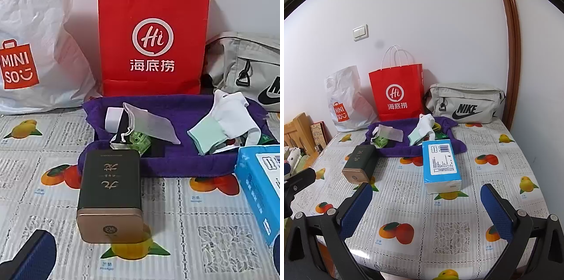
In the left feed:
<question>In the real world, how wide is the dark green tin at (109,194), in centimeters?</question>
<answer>~7.7 centimeters</answer>
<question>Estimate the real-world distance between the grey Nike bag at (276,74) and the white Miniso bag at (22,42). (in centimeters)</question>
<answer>~54.9 centimeters</answer>
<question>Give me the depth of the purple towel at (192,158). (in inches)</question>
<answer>~16.9 inches</answer>
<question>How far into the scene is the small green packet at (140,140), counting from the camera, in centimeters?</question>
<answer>~45.7 centimeters</answer>
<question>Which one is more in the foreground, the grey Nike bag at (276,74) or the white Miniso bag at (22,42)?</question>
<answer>the white Miniso bag</answer>
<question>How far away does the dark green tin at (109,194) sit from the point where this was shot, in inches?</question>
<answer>~13.0 inches</answer>
